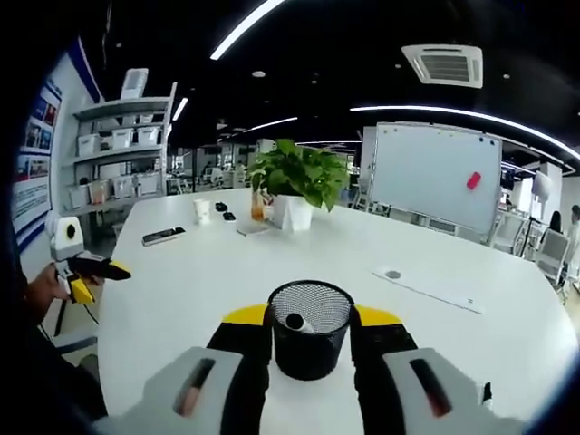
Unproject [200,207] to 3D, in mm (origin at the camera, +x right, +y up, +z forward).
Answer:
(-398, 57, 666)

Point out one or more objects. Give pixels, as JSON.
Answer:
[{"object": "pen holder", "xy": [312, 329]}]

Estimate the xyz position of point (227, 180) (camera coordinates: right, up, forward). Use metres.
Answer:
(-2.212, 1.207, 5.236)

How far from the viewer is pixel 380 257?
1.658 ft

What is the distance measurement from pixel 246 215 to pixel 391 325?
85.0 centimetres

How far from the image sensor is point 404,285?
0.367 meters

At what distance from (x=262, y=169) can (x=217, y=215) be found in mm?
349

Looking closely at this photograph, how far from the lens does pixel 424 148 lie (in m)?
0.963

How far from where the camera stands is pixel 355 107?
12.017 feet

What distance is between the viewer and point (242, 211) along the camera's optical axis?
92.4 centimetres

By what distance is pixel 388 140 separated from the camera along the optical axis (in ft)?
3.725

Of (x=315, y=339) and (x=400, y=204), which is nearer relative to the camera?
(x=315, y=339)

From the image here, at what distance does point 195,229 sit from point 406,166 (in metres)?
1.230

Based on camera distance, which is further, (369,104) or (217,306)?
(369,104)

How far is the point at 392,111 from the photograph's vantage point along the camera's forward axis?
353.9 centimetres

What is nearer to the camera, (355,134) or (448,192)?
(448,192)

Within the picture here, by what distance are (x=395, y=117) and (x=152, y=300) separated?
514.4cm

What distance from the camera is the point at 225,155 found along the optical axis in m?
5.148
